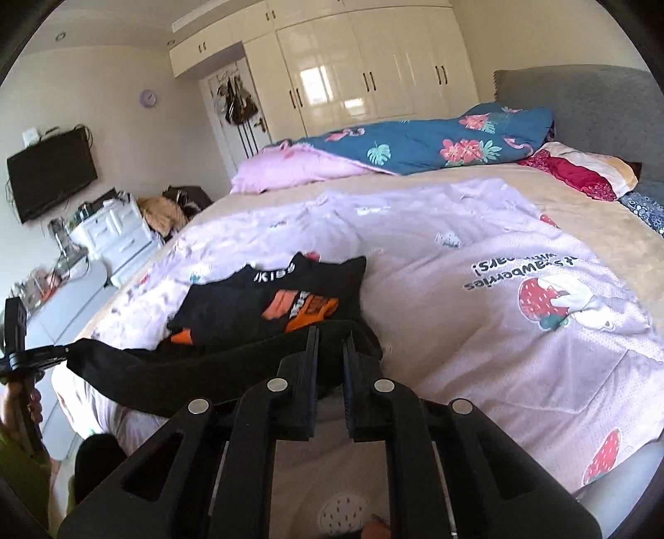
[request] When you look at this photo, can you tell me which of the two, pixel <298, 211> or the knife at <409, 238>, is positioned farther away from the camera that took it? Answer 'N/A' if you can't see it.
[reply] N/A
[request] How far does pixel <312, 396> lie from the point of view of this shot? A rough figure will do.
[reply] Approximately 7cm.
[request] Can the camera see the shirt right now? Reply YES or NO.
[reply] YES.
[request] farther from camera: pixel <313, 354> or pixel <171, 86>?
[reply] Pixel <171, 86>.
